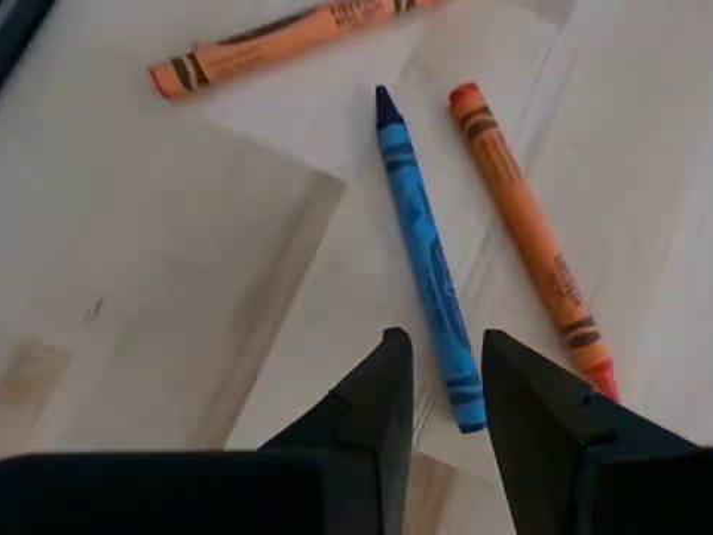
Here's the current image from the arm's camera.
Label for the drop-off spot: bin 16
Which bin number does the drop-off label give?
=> The label gives bin 16.
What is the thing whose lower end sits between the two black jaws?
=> It's a blue crayon.
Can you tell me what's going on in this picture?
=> A black gripper is positioned over a pale wooden surface with a blue crayon between its jaws and two orange-wrapped crayons lying nearby.
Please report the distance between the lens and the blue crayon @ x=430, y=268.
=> Around 11.9 centimetres.
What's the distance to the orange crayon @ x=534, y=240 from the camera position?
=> Around 12.0 centimetres.
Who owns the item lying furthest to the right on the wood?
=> I can't tell who owns it from a photo.
